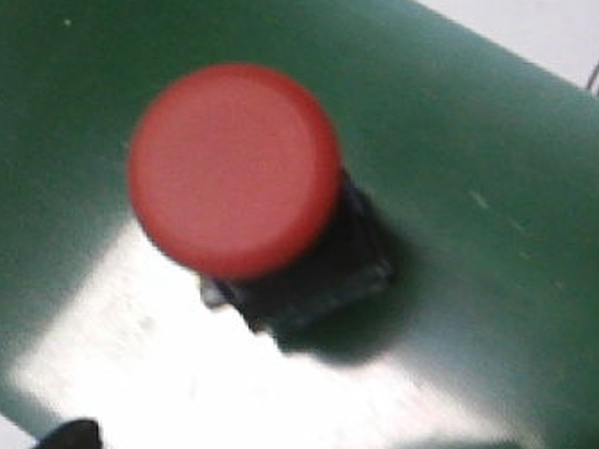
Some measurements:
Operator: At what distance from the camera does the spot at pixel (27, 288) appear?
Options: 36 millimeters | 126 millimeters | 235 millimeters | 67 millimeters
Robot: 235 millimeters
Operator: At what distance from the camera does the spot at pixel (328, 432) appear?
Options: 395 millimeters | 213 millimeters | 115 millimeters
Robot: 213 millimeters
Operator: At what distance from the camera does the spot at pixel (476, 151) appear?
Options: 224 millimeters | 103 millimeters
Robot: 224 millimeters
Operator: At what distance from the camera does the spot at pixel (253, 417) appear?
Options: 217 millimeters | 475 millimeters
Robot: 217 millimeters
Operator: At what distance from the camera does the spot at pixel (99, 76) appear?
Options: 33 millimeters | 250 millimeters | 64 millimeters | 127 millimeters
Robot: 250 millimeters
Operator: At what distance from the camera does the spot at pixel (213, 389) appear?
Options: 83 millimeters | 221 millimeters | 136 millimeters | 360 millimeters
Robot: 221 millimeters
